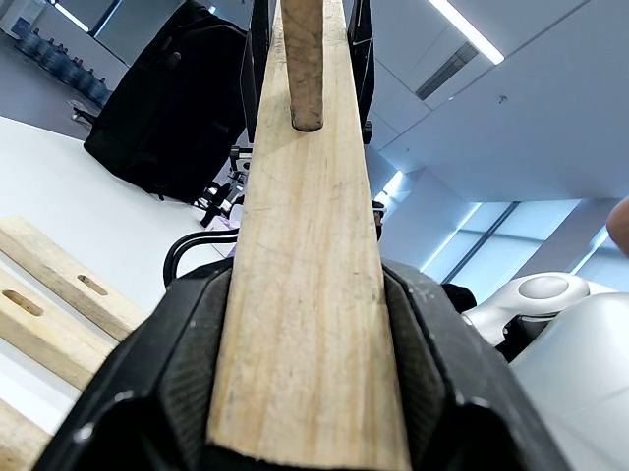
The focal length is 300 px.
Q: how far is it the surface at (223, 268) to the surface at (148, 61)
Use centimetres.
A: I get 74.2 cm.
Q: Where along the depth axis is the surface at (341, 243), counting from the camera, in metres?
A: 0.084 m.
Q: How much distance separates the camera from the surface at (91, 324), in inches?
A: Roughly 10.9 in from the viewpoint.
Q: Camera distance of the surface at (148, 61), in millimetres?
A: Its depth is about 621 mm.
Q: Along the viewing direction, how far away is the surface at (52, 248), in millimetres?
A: I'd say 298 mm.
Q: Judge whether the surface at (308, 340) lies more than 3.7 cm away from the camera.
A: Yes
